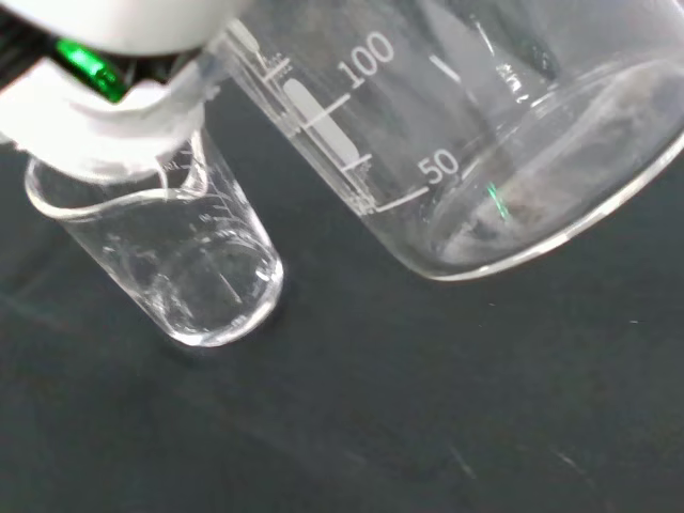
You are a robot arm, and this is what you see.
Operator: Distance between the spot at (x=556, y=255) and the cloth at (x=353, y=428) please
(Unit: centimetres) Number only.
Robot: 11.2
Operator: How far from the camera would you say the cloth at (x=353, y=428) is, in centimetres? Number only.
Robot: 25.2
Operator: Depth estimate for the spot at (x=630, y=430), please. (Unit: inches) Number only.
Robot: 9.0
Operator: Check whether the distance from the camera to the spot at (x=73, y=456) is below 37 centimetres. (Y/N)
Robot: Y
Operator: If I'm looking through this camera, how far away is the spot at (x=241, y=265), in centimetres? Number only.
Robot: 27.8
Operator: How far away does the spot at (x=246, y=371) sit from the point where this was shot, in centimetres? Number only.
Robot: 27.9
